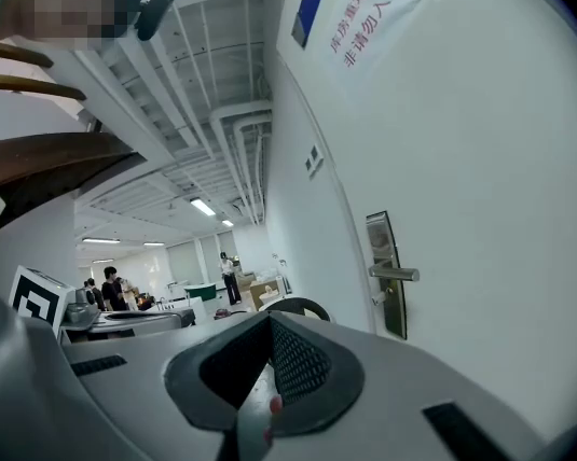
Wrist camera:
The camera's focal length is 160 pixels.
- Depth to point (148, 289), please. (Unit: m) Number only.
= 3.956
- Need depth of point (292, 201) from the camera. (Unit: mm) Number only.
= 1467
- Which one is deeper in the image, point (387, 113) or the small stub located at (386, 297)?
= small stub located at (386, 297)
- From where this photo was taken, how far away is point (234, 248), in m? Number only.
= 4.815
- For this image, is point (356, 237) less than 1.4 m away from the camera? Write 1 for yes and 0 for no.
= 1
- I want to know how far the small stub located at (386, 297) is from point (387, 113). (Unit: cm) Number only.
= 43.1
